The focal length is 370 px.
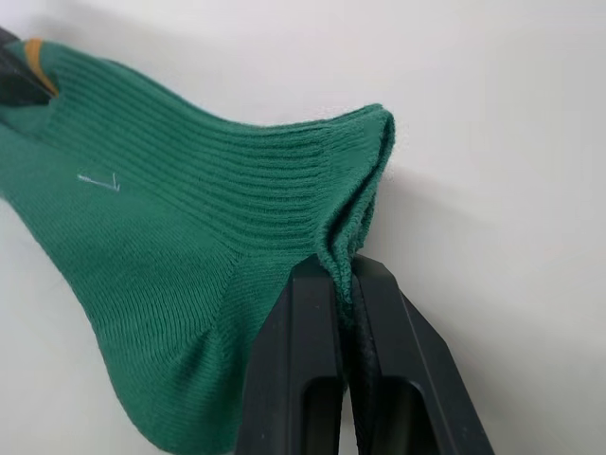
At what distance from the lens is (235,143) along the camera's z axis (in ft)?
0.413

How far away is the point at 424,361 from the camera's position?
0.060m

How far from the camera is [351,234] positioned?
0.083m

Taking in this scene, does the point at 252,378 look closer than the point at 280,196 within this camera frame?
Yes

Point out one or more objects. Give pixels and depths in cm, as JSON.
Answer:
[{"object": "ribbed cuff", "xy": [353, 227], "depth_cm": 8.4}]

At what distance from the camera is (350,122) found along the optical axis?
10.7cm

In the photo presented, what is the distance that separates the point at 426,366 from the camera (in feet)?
0.196

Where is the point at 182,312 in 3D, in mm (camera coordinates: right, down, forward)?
(-34, 24, 103)

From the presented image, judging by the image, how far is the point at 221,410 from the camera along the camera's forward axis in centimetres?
8.9

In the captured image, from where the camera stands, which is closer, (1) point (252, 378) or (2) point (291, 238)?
(1) point (252, 378)

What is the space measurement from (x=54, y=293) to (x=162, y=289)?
0.057 metres

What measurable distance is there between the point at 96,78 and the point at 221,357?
13.6 centimetres

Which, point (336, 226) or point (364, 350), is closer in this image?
point (364, 350)

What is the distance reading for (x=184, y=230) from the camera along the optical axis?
4.90 inches

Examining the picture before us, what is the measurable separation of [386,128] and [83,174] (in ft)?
0.405

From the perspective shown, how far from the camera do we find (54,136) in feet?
0.538

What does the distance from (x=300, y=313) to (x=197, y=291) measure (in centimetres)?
5.2

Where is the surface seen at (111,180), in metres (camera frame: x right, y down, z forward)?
(-0.077, -0.018, 0.148)
